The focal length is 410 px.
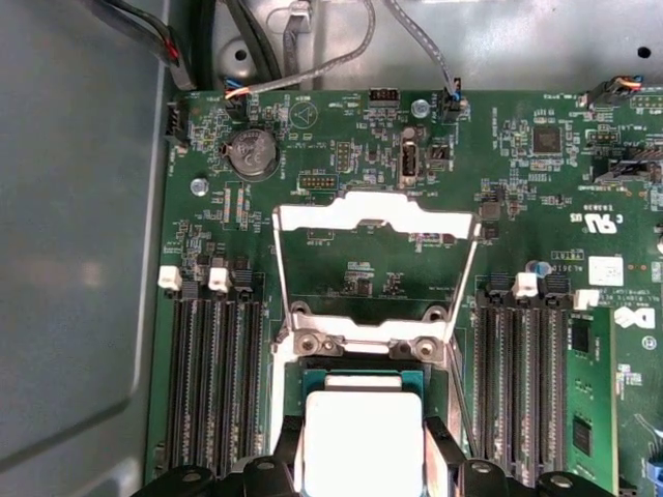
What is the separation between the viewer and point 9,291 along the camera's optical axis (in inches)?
4.19

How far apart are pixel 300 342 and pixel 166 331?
0.059m

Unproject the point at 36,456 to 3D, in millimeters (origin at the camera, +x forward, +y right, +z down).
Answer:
(117, -85, 58)

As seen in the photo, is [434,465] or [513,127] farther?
[513,127]

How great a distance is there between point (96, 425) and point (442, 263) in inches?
5.60

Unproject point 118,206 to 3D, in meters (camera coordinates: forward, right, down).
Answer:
(0.153, -0.080, -0.018)

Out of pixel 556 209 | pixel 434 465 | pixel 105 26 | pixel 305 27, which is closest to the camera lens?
pixel 434 465

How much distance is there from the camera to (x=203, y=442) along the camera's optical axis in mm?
167

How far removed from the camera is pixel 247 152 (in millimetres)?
173

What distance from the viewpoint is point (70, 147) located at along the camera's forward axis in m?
0.127

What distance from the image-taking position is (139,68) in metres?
0.163

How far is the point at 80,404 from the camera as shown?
13.4 centimetres

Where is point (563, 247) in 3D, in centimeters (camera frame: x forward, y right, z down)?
(16.4, 9.3, -0.2)

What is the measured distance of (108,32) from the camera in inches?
5.64

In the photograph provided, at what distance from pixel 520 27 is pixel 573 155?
0.069 m

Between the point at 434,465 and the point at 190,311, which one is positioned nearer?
the point at 434,465

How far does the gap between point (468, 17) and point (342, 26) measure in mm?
60

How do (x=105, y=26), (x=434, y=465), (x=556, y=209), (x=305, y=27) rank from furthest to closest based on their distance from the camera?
(x=305, y=27) > (x=556, y=209) > (x=105, y=26) > (x=434, y=465)

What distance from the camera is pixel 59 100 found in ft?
0.400

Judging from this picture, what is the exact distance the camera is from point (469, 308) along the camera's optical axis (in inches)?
6.48

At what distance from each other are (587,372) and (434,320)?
55mm

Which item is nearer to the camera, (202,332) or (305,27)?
(202,332)

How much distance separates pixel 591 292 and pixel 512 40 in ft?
0.400
